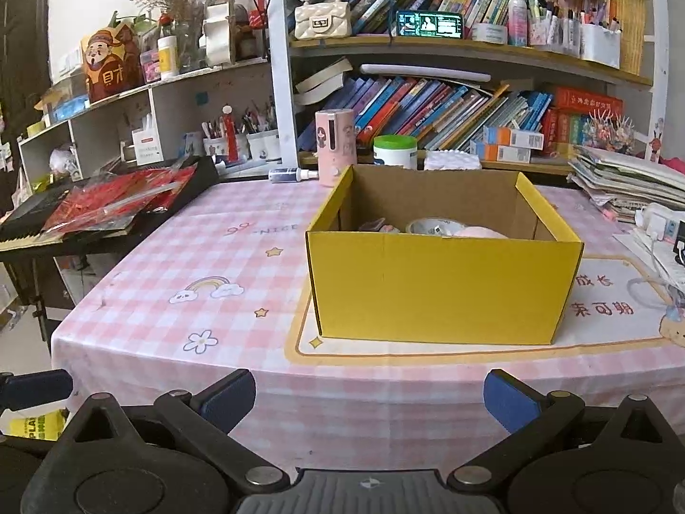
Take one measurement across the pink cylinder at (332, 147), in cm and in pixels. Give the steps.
Actual span ≈ 8.1 cm
Endpoints: (317, 149), (356, 146)
Apparent span = √((356 − 317)² + (149 − 146)²) = 39 px
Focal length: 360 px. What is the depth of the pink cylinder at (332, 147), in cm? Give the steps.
Distance from the camera = focal length × actual span / apparent span = 360 × 8.1 / 39 = 74.8 cm
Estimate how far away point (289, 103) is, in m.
0.71
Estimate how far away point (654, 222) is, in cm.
50.6
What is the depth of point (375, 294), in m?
0.32
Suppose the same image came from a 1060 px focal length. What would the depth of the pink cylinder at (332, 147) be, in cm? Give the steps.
Distance from the camera = focal length × actual span / apparent span = 1060 × 8.1 / 39 = 220.2 cm
